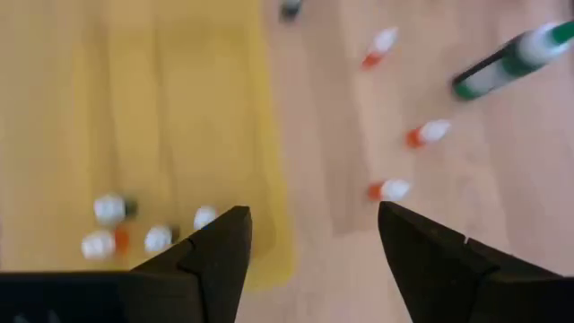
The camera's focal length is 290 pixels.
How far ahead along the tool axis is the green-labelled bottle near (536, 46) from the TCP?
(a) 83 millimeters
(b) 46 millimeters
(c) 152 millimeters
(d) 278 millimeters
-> (c) 152 millimeters
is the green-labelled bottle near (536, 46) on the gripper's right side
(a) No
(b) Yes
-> (b) Yes
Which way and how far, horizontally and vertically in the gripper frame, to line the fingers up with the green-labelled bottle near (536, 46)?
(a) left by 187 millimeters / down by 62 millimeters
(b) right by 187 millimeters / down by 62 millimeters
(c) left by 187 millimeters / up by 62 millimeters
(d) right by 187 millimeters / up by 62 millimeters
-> (d) right by 187 millimeters / up by 62 millimeters
